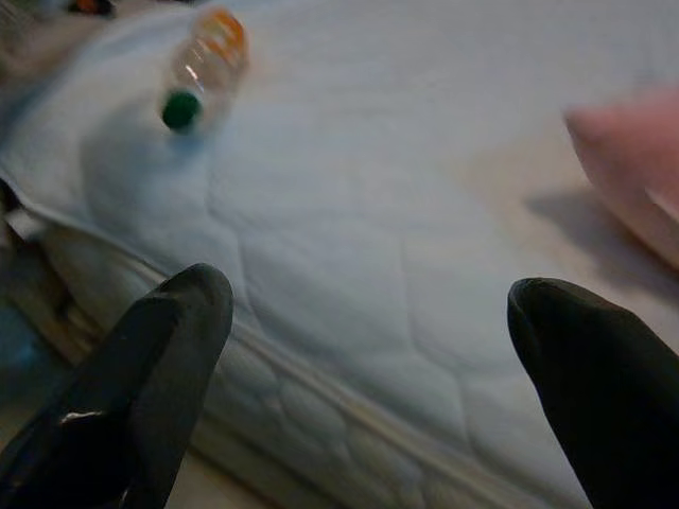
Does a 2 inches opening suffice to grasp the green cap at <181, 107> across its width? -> yes
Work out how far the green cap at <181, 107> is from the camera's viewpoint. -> 37 centimeters
